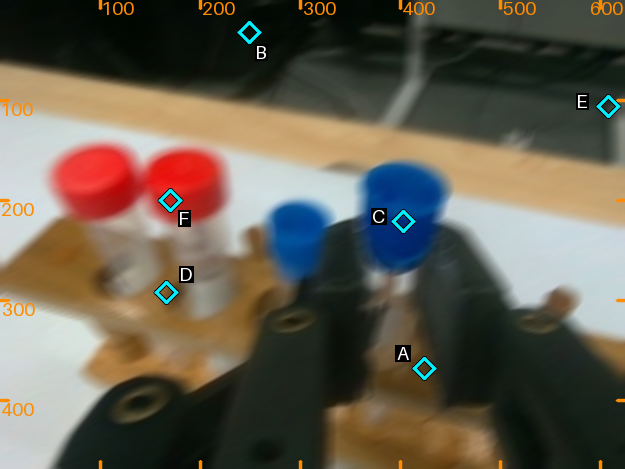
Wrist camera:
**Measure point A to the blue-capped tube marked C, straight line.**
48 millimetres

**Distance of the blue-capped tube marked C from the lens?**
72 millimetres

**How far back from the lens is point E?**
1447 millimetres

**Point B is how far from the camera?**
1484 millimetres

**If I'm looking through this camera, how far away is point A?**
103 millimetres

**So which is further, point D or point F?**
point D

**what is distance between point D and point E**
1787 millimetres

